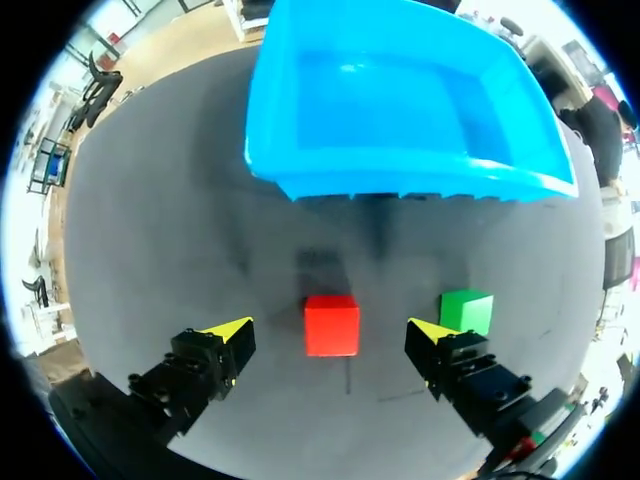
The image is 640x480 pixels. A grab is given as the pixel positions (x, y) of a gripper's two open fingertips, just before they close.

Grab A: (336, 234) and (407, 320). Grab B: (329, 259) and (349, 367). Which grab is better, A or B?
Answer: B

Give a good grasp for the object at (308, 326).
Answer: [[290, 319], [369, 319]]

